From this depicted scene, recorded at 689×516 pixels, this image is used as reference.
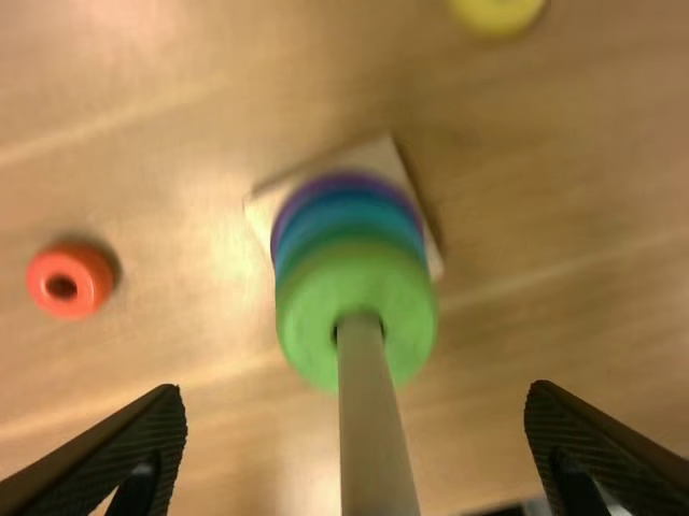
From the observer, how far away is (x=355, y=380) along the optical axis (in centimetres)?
10.7

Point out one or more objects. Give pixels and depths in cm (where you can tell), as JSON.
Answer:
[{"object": "peg", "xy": [375, 430], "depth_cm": 9.1}, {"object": "orange ring", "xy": [69, 282]}]

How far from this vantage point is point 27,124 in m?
0.219

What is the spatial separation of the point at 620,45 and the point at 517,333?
0.173m

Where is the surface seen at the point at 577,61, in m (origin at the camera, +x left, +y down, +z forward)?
(-0.120, -0.102, 0.218)

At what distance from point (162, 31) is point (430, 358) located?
24.2cm

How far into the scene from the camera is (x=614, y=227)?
0.250m

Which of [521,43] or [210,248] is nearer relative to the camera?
[521,43]

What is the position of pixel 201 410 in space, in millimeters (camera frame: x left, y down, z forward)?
(100, 106, 286)

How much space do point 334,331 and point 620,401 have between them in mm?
264

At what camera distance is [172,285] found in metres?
0.254

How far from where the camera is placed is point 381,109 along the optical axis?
223 mm

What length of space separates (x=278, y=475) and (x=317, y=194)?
227 millimetres

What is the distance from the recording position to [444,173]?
0.236 m

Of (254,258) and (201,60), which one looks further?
(254,258)

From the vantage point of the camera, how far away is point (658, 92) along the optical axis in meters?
0.224

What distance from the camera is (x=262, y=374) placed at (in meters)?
0.278
